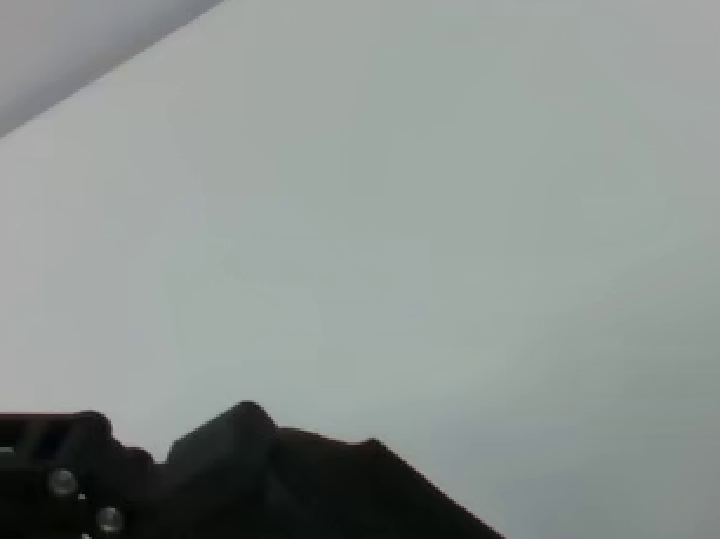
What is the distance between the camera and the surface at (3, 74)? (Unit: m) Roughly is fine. About 0.65 m.
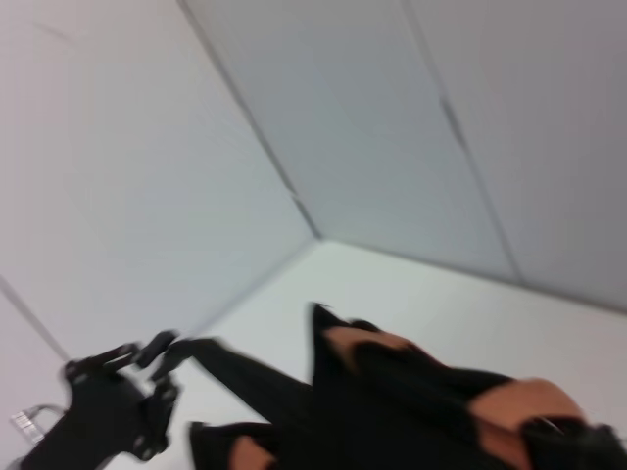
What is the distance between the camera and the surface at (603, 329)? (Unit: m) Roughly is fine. About 0.54 m.
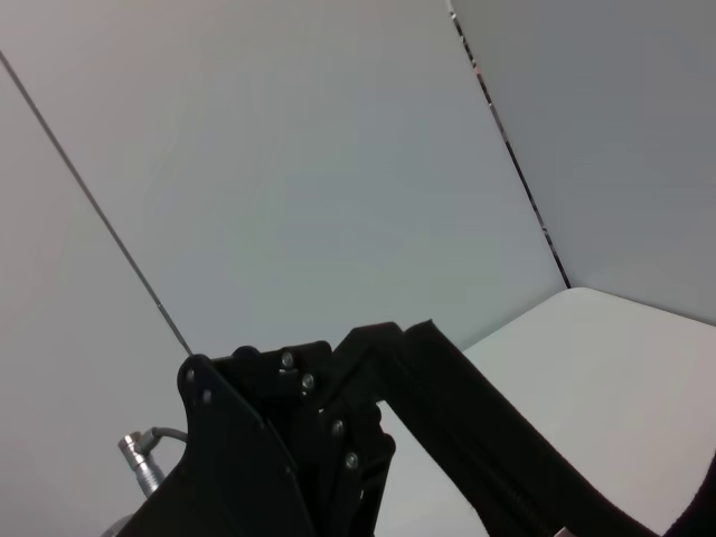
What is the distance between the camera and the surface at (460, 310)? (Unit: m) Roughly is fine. About 0.74 m.
